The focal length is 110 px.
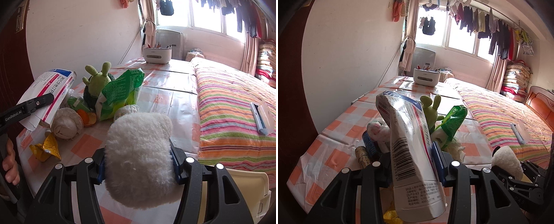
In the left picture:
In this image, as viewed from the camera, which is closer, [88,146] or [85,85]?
[88,146]

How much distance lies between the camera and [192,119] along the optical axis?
0.241m

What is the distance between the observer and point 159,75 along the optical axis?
0.501 metres

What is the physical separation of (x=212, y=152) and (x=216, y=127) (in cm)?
7.3

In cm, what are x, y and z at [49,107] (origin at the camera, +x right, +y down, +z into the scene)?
(-15.1, -0.8, 13.7)

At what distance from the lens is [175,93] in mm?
346

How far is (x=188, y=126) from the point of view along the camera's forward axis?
0.726 feet

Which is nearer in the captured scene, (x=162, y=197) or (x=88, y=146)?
(x=162, y=197)

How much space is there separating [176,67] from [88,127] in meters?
0.640

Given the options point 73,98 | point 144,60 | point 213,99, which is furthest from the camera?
point 144,60

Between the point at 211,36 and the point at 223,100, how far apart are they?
2450 millimetres

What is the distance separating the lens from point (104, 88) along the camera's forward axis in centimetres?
21.5

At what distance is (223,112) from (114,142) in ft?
1.025

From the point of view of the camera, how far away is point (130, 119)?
0.102 meters

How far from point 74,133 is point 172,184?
0.217m

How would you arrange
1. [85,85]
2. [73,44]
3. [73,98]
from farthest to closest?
1. [73,44]
2. [85,85]
3. [73,98]

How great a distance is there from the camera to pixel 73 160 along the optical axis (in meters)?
0.167

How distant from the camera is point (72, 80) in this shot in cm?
19.3

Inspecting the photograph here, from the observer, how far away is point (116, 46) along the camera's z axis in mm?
963

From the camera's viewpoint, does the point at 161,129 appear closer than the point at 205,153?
Yes

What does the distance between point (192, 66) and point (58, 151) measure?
0.877m

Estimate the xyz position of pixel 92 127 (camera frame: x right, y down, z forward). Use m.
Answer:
(-0.109, 0.037, 0.241)

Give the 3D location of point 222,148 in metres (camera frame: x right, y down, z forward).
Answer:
(0.191, 0.082, 0.176)
